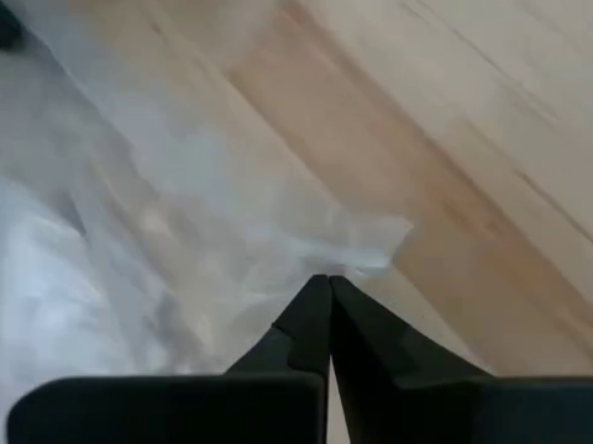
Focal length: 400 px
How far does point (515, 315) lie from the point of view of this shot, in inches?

Looks like 3.9 in.

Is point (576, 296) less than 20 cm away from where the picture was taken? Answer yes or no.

yes

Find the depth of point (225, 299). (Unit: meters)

About 0.139 m.

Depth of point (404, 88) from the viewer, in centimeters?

10.3 cm from the camera.

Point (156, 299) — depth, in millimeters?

Somewhere near 155 mm.

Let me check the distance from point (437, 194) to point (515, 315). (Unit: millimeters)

I get 36 mm.

